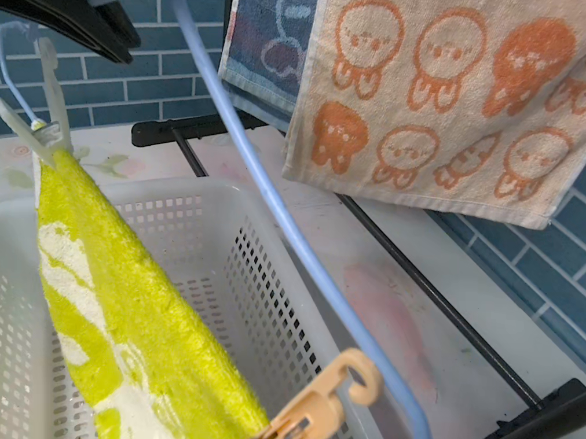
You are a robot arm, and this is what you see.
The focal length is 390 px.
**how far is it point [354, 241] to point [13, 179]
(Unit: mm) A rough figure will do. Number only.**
485

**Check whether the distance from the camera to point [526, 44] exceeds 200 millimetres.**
yes

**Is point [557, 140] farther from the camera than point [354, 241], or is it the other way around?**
point [354, 241]

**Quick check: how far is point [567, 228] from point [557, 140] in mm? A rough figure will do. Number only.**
199

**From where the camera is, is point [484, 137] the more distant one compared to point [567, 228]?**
no

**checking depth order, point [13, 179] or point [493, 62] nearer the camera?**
point [493, 62]

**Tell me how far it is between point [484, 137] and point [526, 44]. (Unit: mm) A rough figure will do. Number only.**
69

